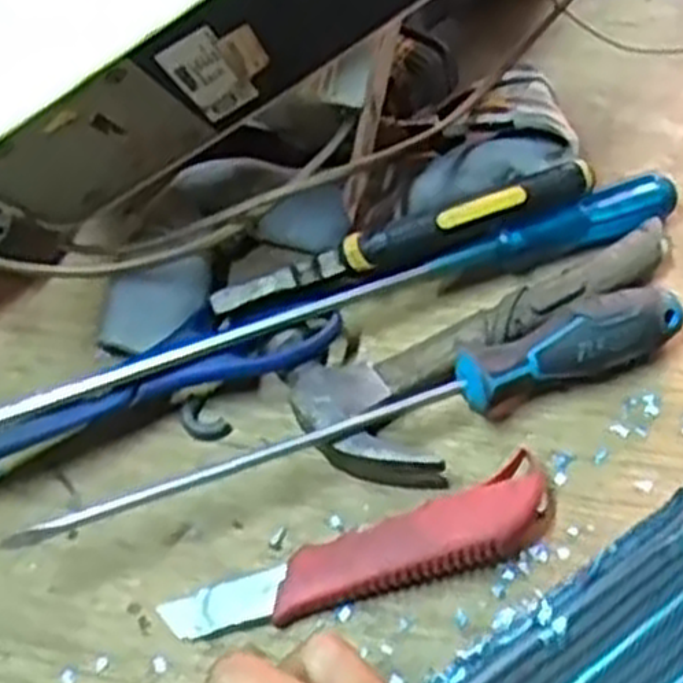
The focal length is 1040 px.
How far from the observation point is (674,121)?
592mm

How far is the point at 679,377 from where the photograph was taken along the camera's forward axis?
485mm

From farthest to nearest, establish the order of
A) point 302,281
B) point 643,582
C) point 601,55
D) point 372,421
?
point 601,55 > point 302,281 > point 372,421 > point 643,582

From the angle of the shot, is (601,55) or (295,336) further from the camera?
(601,55)

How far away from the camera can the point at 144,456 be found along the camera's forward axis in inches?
19.47

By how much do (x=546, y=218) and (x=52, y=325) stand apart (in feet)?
0.836

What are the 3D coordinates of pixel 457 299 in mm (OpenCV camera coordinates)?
(59, -21, 529)

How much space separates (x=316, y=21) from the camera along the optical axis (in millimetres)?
444

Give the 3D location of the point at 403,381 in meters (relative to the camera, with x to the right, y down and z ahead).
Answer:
(0.029, 0.018, 0.482)

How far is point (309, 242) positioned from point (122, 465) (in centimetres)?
14.6

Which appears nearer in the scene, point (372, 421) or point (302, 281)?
point (372, 421)

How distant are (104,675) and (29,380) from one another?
0.524ft

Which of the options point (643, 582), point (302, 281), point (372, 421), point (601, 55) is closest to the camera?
point (643, 582)

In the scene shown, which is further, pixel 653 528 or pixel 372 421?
pixel 372 421

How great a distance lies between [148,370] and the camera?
0.480 m

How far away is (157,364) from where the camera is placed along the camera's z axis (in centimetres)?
48.1

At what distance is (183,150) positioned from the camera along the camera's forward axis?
487 mm

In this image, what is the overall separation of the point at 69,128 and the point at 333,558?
0.206 meters

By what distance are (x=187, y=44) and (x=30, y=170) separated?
8.7 centimetres

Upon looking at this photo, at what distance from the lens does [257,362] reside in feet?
1.603

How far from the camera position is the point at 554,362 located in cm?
46.7

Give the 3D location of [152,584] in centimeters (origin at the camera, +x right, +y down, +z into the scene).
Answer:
(-7.7, 10.0, 45.3)

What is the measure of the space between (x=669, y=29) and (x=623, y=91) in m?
0.080
